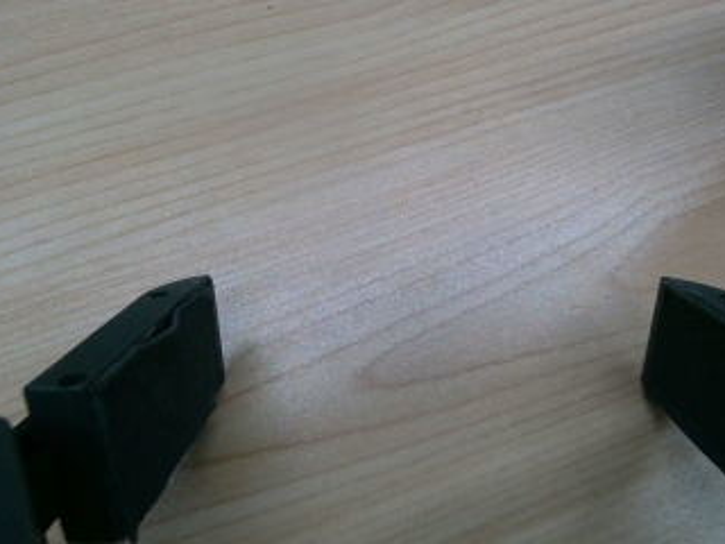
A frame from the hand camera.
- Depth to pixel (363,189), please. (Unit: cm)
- Roughly 12.3 cm.
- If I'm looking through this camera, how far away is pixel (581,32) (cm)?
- Roughly 14.8 cm.
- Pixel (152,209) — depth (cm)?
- Roughly 12.2 cm.
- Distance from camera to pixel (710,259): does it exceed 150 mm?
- No.
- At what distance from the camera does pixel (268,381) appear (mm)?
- Roughly 101 mm.
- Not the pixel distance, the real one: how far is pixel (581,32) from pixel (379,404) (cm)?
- Roughly 13.0 cm.
